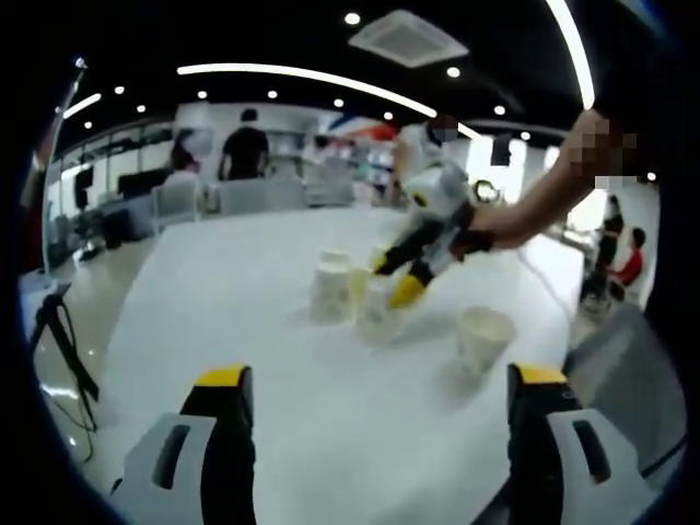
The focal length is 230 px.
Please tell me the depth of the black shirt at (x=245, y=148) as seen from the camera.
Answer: approx. 1.89 m
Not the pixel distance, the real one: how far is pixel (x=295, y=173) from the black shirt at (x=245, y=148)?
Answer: approx. 2.79 m
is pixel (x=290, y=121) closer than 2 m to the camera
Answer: no
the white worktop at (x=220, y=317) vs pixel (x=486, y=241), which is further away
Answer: the white worktop at (x=220, y=317)
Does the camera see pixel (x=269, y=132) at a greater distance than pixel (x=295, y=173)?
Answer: no
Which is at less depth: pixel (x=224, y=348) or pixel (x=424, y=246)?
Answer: pixel (x=224, y=348)
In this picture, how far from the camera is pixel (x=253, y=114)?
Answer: approx. 1.83 m
